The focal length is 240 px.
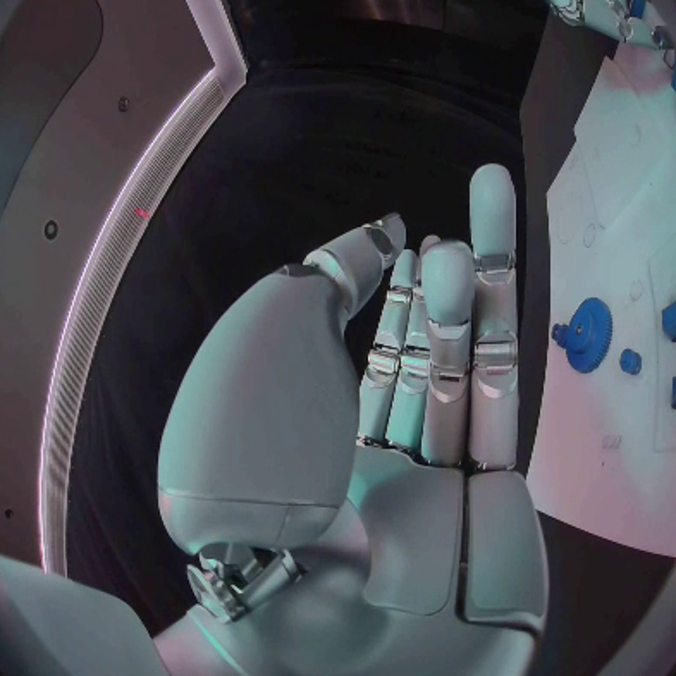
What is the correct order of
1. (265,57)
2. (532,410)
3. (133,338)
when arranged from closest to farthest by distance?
(532,410)
(133,338)
(265,57)

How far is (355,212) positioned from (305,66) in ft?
4.276

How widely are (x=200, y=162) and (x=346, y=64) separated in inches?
42.88

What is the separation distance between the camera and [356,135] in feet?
2.783

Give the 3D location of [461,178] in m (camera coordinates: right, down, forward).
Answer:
(0.446, -0.447, 0.676)

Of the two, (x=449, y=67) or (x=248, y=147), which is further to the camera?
(x=248, y=147)

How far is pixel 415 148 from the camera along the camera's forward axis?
0.753m

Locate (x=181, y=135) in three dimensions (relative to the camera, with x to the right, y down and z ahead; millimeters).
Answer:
(-1227, -1225, 1269)

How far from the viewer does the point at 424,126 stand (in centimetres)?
76.9

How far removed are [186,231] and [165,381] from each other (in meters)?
0.634

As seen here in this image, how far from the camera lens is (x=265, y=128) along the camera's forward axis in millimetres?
1064

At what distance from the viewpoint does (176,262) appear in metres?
0.986

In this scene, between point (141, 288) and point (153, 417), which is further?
point (141, 288)

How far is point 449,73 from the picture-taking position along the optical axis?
76.8 cm

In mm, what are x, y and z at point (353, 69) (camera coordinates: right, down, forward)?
(95, -1279, 1011)

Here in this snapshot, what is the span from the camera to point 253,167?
988mm

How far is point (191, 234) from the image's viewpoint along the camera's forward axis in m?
1.002

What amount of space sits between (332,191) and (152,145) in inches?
60.87

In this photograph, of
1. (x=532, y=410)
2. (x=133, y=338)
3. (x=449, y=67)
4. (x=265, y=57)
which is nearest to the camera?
(x=532, y=410)

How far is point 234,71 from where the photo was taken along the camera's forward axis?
1.394 metres

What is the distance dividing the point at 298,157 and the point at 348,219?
16.35 inches

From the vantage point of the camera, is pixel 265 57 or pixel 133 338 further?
pixel 265 57

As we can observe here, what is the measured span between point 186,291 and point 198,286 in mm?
81
